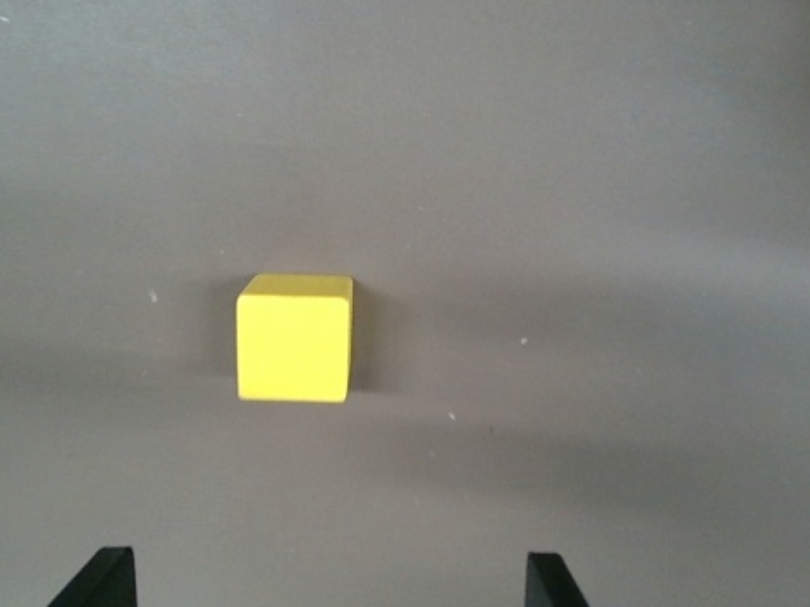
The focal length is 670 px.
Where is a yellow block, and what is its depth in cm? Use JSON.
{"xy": [294, 318], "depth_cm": 29.4}
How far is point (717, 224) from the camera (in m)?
0.327
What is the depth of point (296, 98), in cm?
31.4
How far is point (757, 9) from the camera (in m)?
0.300
